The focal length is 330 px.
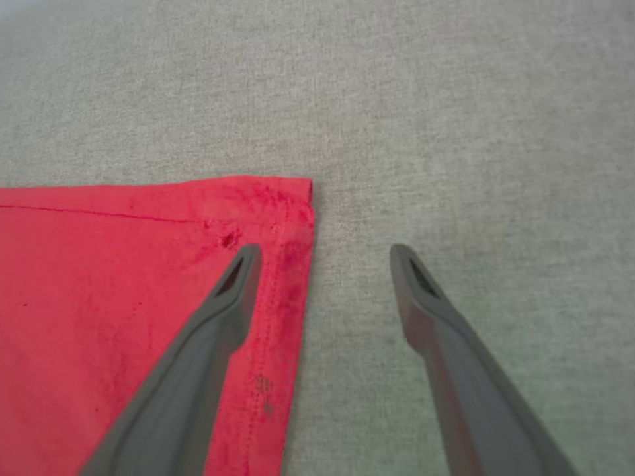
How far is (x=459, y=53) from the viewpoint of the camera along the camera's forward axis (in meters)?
0.14

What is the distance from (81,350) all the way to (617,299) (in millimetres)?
216

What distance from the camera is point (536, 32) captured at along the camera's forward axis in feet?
0.44

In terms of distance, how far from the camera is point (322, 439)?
0.12 metres

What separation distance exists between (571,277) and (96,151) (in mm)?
228

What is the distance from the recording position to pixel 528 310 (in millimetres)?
111

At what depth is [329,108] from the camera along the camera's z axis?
14.7 centimetres

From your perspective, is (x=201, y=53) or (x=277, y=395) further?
(x=201, y=53)

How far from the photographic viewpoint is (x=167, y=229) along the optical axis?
5.92 inches

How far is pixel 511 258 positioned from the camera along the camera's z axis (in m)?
0.12

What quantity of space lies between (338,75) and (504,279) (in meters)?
0.11

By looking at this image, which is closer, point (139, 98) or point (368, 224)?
point (368, 224)

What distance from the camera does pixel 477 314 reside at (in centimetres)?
11.4

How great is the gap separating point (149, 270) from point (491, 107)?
6.46 inches

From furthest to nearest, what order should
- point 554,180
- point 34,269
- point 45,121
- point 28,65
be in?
point 28,65 > point 45,121 > point 34,269 > point 554,180

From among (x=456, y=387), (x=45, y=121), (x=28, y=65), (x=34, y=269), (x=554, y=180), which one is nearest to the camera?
(x=456, y=387)

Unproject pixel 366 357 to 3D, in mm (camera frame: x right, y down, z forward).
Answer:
(18, 44, 118)

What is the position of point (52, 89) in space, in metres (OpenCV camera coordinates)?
(-0.171, -0.096, 0.202)

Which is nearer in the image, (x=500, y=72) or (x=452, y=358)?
(x=452, y=358)

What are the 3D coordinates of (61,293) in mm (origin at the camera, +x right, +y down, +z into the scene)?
(-125, 27, 155)

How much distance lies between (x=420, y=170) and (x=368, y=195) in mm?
23

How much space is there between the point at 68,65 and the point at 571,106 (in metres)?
0.28

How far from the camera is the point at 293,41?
0.16 m
